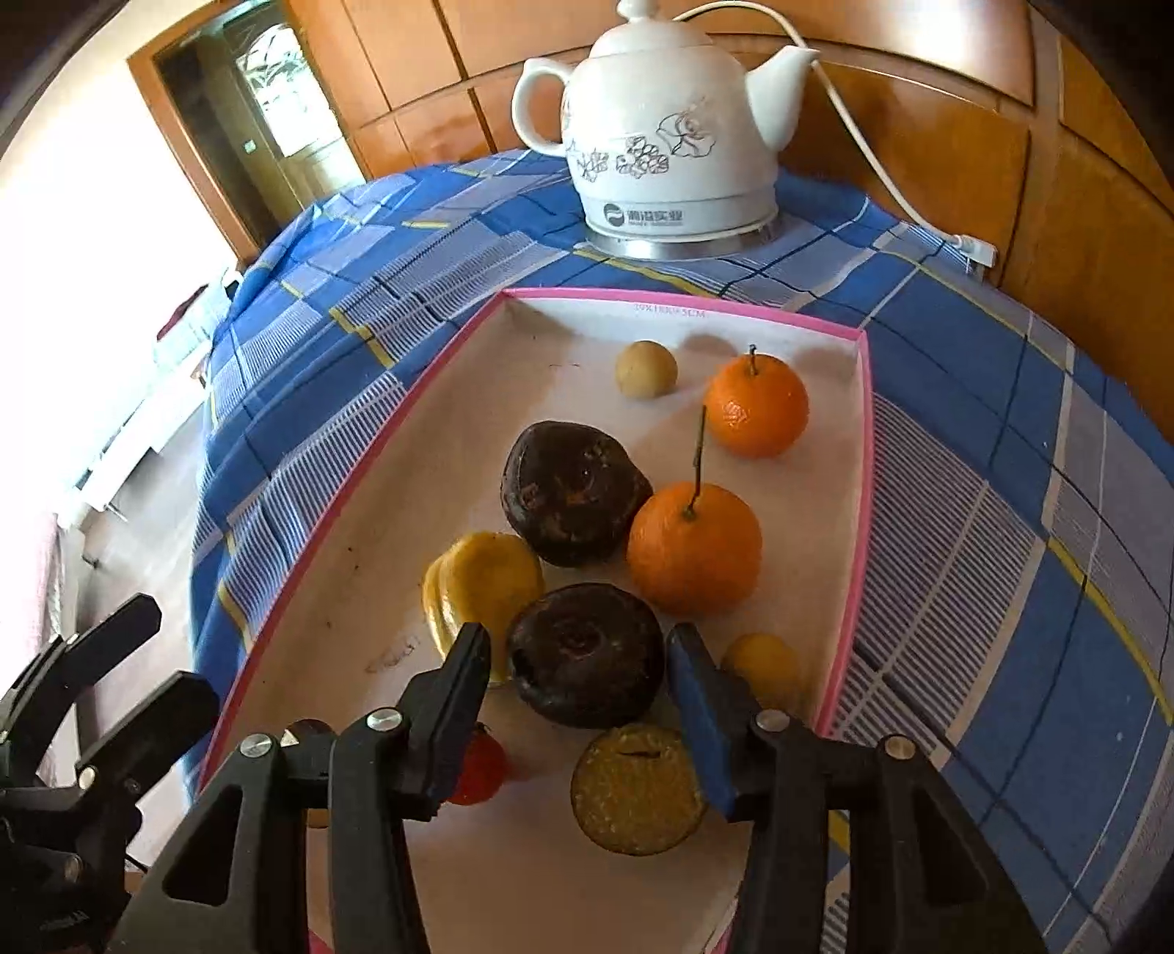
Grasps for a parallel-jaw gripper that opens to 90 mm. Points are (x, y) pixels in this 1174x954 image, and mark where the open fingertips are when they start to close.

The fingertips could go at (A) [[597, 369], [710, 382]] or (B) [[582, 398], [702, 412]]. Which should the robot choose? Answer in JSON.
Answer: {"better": "A", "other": "slips"}

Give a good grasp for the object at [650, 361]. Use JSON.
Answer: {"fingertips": [[610, 374], [684, 398]]}

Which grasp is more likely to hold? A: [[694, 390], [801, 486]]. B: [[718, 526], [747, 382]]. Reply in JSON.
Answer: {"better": "A", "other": "blocked"}

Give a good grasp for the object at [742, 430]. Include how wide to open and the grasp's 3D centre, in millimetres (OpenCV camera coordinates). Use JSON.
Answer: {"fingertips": [[704, 370], [807, 505]], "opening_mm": 77, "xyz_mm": [67, -32, 162]}

